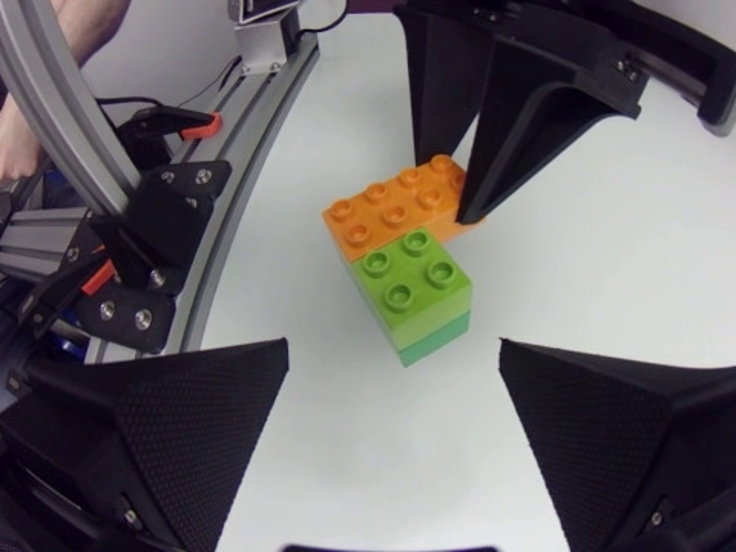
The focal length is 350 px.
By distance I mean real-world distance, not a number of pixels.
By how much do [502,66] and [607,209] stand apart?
9.95 inches

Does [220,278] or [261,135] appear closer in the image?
[220,278]

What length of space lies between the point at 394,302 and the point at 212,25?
1306 millimetres

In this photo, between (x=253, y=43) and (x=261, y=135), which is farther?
(x=253, y=43)

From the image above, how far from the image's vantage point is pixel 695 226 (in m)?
0.24

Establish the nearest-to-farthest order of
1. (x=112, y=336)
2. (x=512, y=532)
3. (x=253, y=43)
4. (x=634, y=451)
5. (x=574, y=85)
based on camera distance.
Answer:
(x=634, y=451) < (x=574, y=85) < (x=512, y=532) < (x=112, y=336) < (x=253, y=43)

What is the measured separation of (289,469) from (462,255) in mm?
189

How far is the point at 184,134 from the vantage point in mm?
281

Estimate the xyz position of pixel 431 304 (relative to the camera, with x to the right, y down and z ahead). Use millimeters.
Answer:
(20, 9, 112)

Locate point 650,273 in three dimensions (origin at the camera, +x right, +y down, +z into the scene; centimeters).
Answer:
(23.9, 0.1, 22.6)

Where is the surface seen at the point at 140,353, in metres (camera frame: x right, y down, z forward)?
(-0.147, 0.051, 0.186)

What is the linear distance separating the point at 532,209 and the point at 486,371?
14.5 centimetres

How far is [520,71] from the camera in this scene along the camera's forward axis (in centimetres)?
7.8

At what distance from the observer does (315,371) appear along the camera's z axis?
0.22 metres

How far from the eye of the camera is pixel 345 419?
20.1cm

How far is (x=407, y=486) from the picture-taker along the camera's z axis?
6.99 inches

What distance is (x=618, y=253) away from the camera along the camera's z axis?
23.8 centimetres

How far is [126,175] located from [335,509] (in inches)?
9.14

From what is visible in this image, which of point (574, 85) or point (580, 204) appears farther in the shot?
point (580, 204)

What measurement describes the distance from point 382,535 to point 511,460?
89mm

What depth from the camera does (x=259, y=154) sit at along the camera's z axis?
30.0 centimetres

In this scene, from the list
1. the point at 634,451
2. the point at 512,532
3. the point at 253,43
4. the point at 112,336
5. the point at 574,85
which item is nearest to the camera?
the point at 634,451

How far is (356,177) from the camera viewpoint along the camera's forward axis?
11.61 inches
